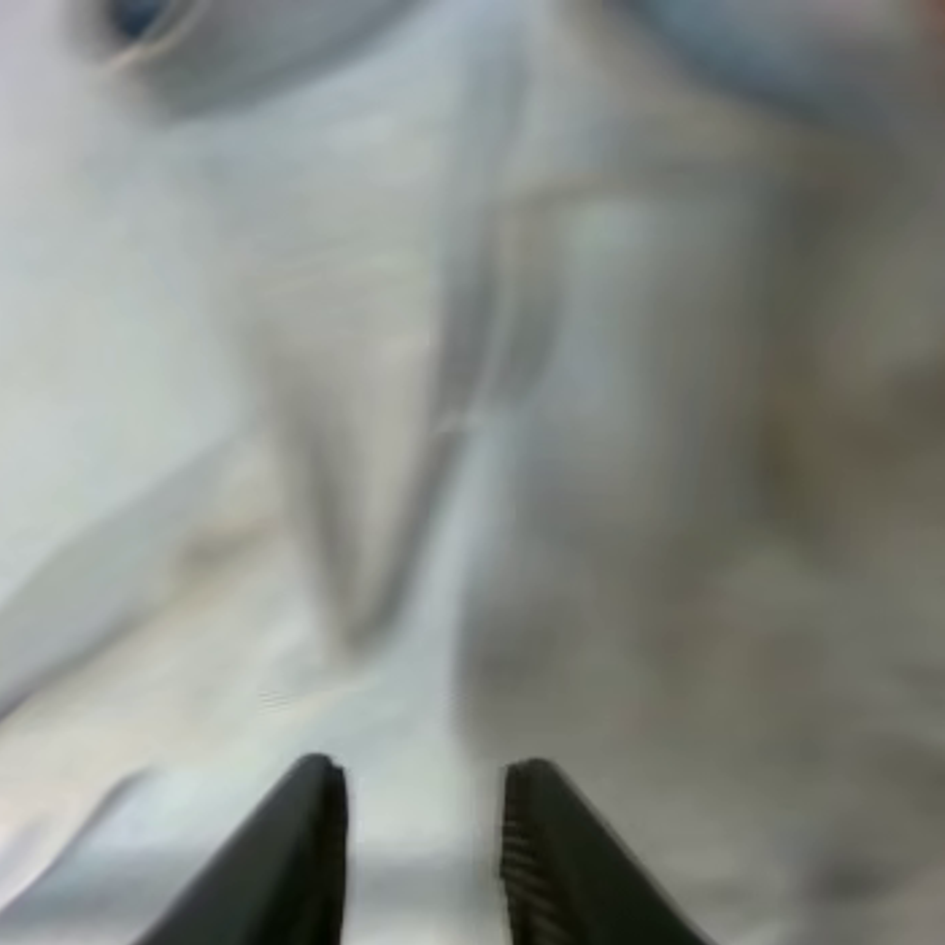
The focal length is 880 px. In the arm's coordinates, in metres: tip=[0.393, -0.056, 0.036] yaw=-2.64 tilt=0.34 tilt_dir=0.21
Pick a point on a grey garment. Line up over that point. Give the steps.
Grey garment: at (403, 274)
Going straight down, the gripper lands at: (513, 627)
Offset right in the image ~ -0.017 m
Offset up in the image ~ 0.052 m
Image right, in the arm's axes = (cos(yaw), sin(yaw)) = (cos(-2.64), sin(-2.64)) = (-0.877, -0.481)
Image up, in the arm's axes = (-sin(yaw), cos(yaw)) = (0.481, -0.877)
Move = offset right * image right + offset up * image up = -0.017 * (-0.877, -0.481) + 0.052 * (0.481, -0.877) = (0.040, -0.037) m
New position = tip + move = (0.393, -0.056) + (0.040, -0.037) = (0.433, -0.093) m
Distance to move = sqrt(0.040**2 + (-0.037)**2) = 0.054 m
Lined up before moving (within 0.02 m)? 0.054 >= 0.02, so no
